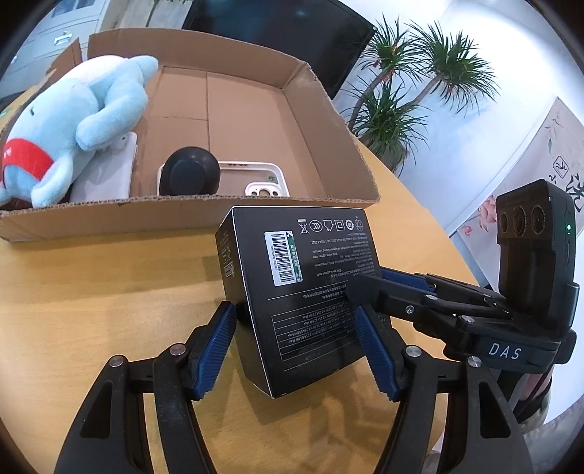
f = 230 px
farther from lens, the black UGREEN product box at pixel 296,291 or the white phone case at pixel 263,178	The white phone case
distance camera to the black rounded gadget at pixel 190,171	0.178m
more distant of the white flat case at pixel 110,171 / the open cardboard carton at pixel 329,120	The open cardboard carton
closer one (pixel 131,223, pixel 235,312)	Pixel 235,312
farther item, pixel 254,138 vs pixel 198,266	Pixel 254,138
viewer distance to pixel 247,285	0.106m
point-to-point distance the white phone case at pixel 263,178–the black rounded gadget at pixel 190,171	0.116m
dist the black UGREEN product box at pixel 296,291 to the white flat case at pixel 110,171	0.201m
